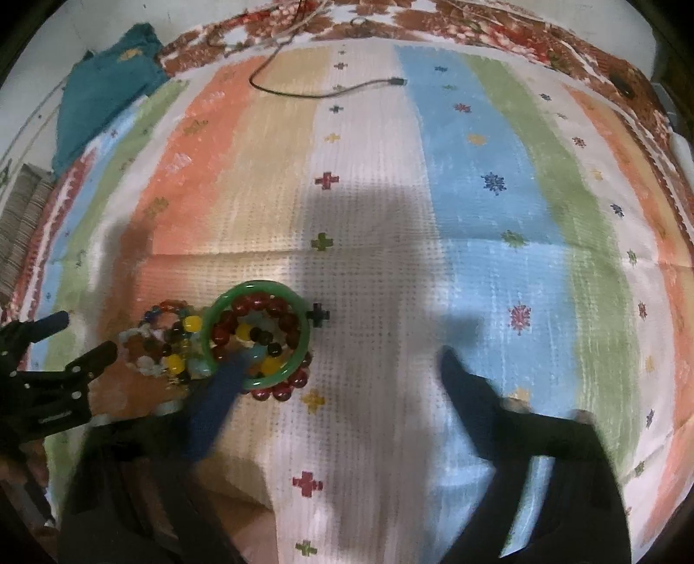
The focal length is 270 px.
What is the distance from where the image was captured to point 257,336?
0.168m

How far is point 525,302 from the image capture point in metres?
0.159

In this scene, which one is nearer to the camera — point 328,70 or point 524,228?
point 524,228

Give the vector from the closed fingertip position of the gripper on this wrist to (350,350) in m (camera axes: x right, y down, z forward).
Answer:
(0.001, 0.005, 0.035)

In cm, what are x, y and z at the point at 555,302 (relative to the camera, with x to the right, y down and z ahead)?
(15.8, 1.4, 15.6)

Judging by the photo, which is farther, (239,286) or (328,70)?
(328,70)

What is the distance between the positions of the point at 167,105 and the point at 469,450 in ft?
1.991

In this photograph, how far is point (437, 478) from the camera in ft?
0.419

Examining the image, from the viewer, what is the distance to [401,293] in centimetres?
17.0

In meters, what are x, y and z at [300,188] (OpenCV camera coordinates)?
(-0.038, -0.079, 0.209)

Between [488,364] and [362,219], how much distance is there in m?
0.135

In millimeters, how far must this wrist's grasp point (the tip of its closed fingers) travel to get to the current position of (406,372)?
47

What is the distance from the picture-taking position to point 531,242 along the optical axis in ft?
0.561

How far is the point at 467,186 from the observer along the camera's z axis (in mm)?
193

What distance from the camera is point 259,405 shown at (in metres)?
0.156

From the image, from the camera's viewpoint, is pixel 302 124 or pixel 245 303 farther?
pixel 302 124

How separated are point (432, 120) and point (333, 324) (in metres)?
0.224

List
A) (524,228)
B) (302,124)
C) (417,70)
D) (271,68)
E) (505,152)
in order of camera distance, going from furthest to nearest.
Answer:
1. (271,68)
2. (417,70)
3. (302,124)
4. (505,152)
5. (524,228)

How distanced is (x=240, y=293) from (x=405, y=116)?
23.1cm

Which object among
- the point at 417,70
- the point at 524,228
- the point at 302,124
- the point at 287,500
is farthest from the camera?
the point at 417,70

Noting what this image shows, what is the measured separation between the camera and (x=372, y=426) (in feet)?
0.478

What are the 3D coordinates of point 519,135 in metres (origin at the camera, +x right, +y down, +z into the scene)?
(0.193, -0.166, 0.216)

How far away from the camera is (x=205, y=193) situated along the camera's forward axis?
8.79 inches

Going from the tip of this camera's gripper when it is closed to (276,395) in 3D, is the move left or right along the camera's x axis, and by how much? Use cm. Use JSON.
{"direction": "left", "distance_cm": 4.6}

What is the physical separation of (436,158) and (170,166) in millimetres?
295

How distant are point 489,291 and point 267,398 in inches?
6.49

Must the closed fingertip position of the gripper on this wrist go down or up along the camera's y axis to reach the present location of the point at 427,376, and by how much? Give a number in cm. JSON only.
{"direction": "down", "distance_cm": 2.0}
